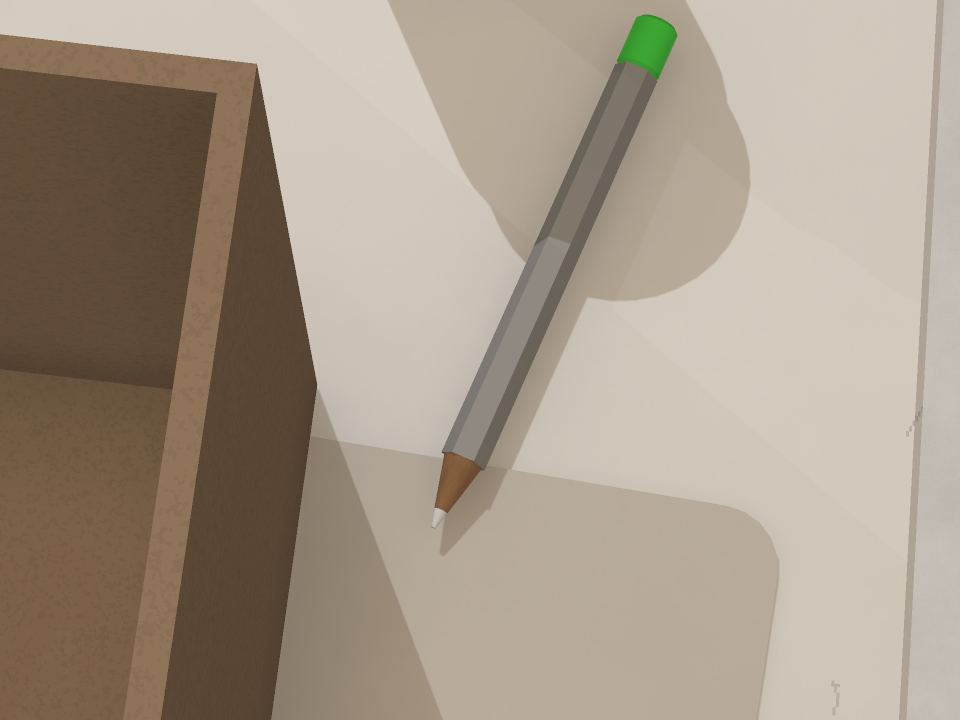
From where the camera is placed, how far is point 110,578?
0.739 metres

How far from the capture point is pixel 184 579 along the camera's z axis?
1.717ft

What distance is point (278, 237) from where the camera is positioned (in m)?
0.616

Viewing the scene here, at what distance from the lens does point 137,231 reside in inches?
24.66

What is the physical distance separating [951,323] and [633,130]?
89.8 cm

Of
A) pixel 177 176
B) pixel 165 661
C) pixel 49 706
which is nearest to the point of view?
pixel 165 661

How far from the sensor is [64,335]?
0.713 m

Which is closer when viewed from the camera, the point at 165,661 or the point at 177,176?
the point at 165,661

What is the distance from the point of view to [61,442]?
0.747m

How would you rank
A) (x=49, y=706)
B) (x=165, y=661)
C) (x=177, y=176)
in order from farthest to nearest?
(x=49, y=706) > (x=177, y=176) > (x=165, y=661)

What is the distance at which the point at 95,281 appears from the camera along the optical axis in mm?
666

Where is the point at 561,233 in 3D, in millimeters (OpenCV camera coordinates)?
(19, -30, 753)

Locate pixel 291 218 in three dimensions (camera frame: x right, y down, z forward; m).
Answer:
(-0.045, -0.034, 0.766)

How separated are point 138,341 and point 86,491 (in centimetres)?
5.1

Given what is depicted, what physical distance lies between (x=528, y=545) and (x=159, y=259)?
0.141 meters

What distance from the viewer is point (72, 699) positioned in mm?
732

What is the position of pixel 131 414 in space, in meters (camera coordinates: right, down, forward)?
(-0.082, 0.013, 0.749)

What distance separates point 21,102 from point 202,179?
0.044 meters

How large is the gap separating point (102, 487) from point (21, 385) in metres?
0.031

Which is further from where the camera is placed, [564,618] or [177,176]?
[564,618]

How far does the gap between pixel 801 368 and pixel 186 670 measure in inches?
9.97

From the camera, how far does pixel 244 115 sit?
53.9cm
